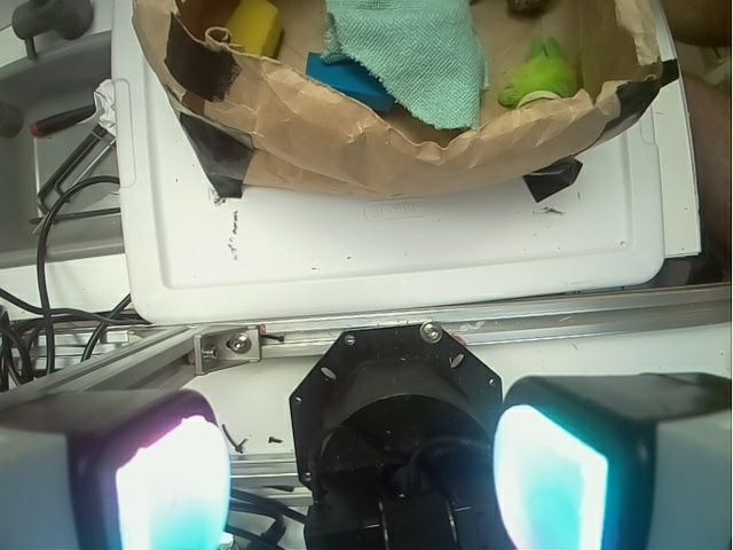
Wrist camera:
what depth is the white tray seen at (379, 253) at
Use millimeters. about 259 millimetres
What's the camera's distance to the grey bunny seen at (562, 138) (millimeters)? grey bunny not visible
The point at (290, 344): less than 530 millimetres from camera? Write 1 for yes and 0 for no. 1
